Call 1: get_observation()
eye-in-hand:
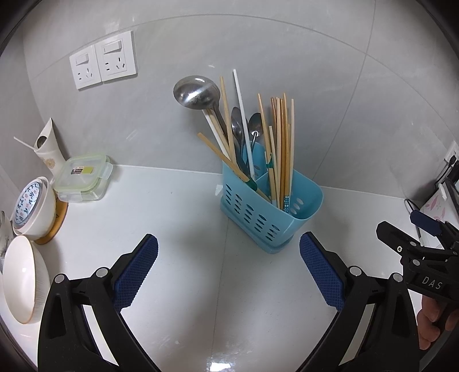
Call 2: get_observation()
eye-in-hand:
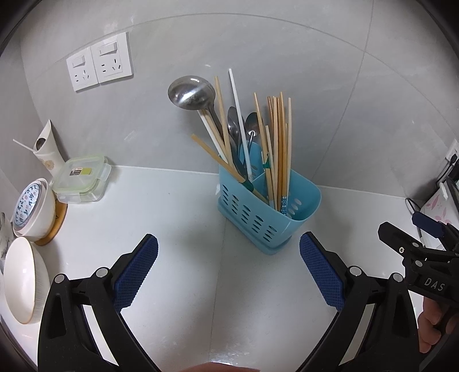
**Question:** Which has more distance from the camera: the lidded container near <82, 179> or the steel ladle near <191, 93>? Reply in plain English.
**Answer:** The farther one is the lidded container.

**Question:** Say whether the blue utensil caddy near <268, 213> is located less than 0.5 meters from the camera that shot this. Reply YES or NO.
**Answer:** YES

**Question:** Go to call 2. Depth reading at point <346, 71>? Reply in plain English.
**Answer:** Approximately 0.192 meters.

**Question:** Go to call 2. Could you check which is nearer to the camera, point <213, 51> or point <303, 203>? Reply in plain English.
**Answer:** That's point <213, 51>.

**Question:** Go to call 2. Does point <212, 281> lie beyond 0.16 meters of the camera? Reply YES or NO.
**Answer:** YES

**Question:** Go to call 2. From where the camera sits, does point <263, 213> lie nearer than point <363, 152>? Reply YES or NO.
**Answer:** YES

